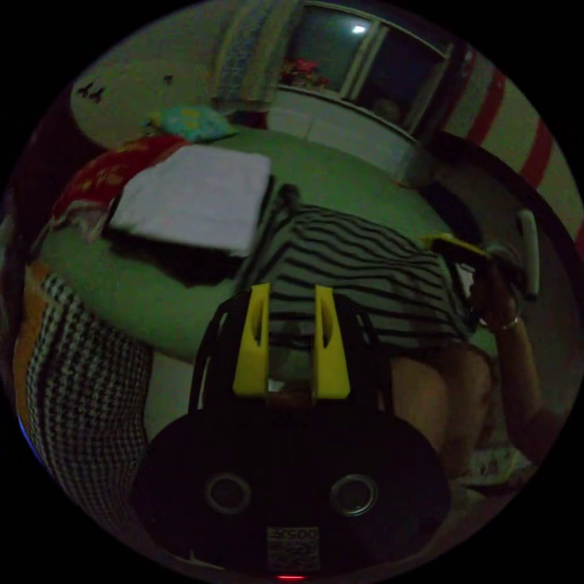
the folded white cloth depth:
30 centimeters
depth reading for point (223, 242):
29 centimeters
